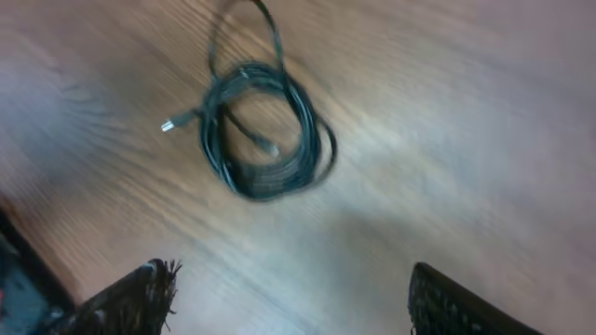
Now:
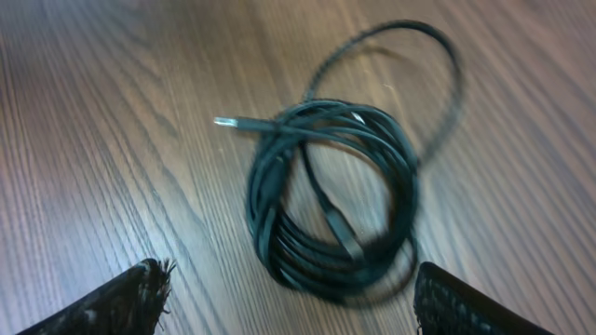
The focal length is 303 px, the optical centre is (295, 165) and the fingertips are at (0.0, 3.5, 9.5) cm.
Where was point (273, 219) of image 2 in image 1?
[232, 168]
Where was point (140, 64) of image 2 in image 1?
[112, 128]
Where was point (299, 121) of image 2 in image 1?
[214, 97]
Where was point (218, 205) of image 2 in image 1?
[201, 180]
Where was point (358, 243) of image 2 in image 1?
[293, 152]
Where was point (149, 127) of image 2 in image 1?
[138, 161]
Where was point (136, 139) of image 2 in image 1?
[135, 172]
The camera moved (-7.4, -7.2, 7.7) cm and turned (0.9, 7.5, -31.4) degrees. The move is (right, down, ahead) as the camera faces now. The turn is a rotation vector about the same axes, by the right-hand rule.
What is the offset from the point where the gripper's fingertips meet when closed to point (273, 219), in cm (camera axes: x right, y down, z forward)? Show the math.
Same point in image 1: (232, 168)
Lens distortion: small
With the camera's turn undone = (232, 168) rotated by (-0.9, -7.5, 31.4) degrees = (198, 127)
Disparity in y = 127 - 219 = -92 px
Pixels from centre = 127 - 165 = -38 px
Depth = (focal length · move down - pixels from centre · move ahead) / disparity = (303 · (-7.2) - (-38) · 7.7) / (-92) = (-2181.6 - (-292.6)) / (-92) = -1889 / (-92) = 20.5 cm
Right of the camera = (x - centre x) · depth / focal length = (273 - 295) · 20.5 / 303 = -1.5 cm
Down from the camera = (y - centre y) · depth / focal length = (219 - 165) · 20.5 / 303 = 3.7 cm
From the fingertips = (right, down, depth) - fingertips = (-1.5, 3.7, 20.5) - (0.0, 3.5, 9.5) = (-1.5, 0.2, 11.0) cm
Is that point where the fingertips would close? no
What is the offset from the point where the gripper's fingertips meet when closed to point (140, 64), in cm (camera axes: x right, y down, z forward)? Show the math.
Same point in image 1: (112, 128)
Lens distortion: small
With the camera's turn undone = (112, 128) rotated by (-0.9, -7.5, 31.4) degrees = (107, 21)
Disparity in y = 21 - 64 = -43 px
Pixels from centre = 21 - 165 = -144 px
Depth = (focal length · move down - pixels from centre · move ahead) / disparity = (303 · (-7.2) - (-144) · 7.7) / (-43) = (-2181.6 - (-1108.8)) / (-43) = -1072.8 / (-43) = 24.9 cm
Right of the camera ≈ -12.9 cm
Down from the camera ≈ -8.4 cm
From the fingertips = (right, down, depth) - fingertips = (-12.9, -8.4, 24.9) - (0.0, 3.5, 9.5) = (-12.9, -11.9, 15.4) cm
Is that point where the fingertips would close? no
